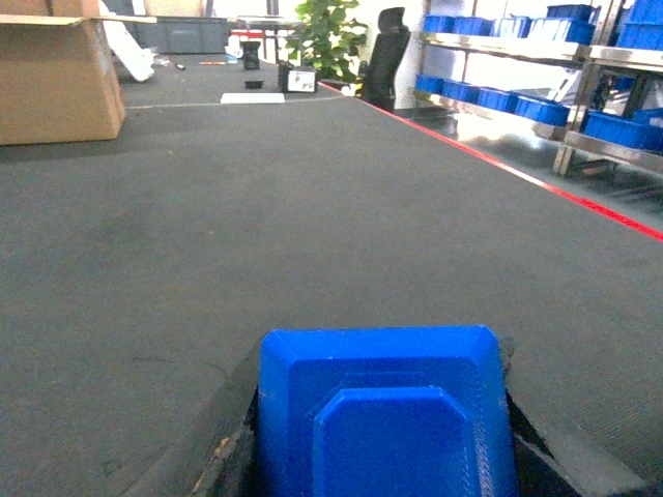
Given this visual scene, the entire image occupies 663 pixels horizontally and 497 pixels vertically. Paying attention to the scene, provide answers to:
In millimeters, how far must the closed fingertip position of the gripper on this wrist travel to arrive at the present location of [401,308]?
369

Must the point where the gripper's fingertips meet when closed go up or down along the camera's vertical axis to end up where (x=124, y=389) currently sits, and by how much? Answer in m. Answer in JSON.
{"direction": "down", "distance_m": 0.088}

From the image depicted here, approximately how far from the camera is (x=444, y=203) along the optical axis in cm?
72.8

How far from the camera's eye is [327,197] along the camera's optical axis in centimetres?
73.3

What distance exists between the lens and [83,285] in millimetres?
483

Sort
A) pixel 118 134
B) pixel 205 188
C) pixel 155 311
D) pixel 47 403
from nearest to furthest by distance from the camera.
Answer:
1. pixel 47 403
2. pixel 155 311
3. pixel 205 188
4. pixel 118 134

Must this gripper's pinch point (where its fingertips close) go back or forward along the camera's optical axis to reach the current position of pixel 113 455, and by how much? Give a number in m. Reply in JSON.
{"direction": "forward", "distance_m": 0.200}

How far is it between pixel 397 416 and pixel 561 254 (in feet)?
1.974

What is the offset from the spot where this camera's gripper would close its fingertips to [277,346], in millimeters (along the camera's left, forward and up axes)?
(20, -26, 7)

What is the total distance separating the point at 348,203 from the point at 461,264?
24.2cm

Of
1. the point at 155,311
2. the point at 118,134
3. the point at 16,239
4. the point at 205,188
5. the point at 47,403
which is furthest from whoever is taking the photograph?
the point at 118,134

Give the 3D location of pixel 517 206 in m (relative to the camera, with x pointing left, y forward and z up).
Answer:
(-0.309, 0.731, 0.092)

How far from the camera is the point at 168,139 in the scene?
3.261 ft

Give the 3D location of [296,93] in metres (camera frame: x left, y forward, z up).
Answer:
(0.160, 1.531, 0.607)

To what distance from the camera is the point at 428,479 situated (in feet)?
0.211

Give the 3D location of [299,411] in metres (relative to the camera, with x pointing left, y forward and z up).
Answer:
(0.007, 0.070, -0.025)

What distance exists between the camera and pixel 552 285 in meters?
0.513

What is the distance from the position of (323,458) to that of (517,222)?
0.680m

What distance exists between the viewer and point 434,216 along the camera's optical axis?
2.223ft

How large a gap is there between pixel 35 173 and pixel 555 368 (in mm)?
904

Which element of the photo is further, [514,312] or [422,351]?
[514,312]

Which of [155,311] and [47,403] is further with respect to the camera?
[155,311]

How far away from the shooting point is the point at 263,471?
70 millimetres

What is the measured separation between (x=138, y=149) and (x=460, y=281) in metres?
0.771

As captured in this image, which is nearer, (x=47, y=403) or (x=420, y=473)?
(x=420, y=473)

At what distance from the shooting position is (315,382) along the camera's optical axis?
6.8 cm

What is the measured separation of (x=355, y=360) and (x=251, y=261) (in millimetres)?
486
